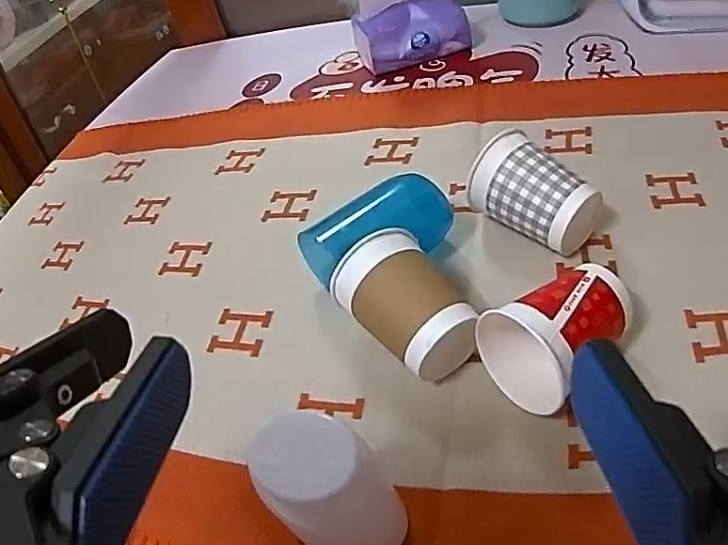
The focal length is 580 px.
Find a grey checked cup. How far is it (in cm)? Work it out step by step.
Pixel: (534, 191)
Edge pixels: (477, 158), (594, 229)
Size in pixels = √((594 - 477)² + (229 - 158)²) = 137 px
True size ≈ 10.2 cm
Depth = focal length × true size / size in pixels = 580 × 10.2 / 137 = 43.2 cm
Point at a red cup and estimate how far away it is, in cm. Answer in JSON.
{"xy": [553, 332], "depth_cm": 29.1}
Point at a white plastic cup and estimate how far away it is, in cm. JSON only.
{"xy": [327, 489], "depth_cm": 22.2}
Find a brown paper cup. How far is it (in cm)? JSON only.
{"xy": [404, 303], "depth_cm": 34.2}
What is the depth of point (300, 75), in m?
0.77
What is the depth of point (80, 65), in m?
1.16
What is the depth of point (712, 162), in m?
0.45
